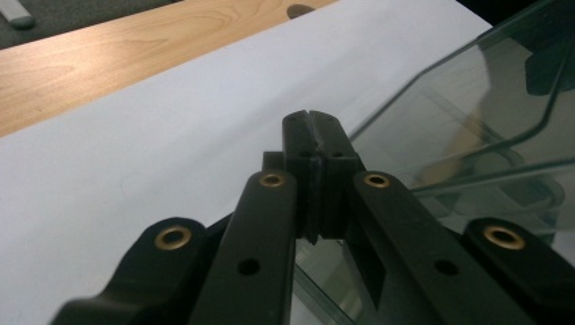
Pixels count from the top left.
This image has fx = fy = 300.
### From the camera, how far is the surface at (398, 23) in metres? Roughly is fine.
The surface at (398, 23) sits 0.38 m from the camera.

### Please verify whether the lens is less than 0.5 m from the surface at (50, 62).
Yep.

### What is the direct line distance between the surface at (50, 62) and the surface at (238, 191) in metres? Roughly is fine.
Taking depth into account, the surface at (50, 62) and the surface at (238, 191) are 0.19 m apart.

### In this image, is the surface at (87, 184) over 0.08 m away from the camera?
Yep.

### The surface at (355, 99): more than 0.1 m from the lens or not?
Yep.

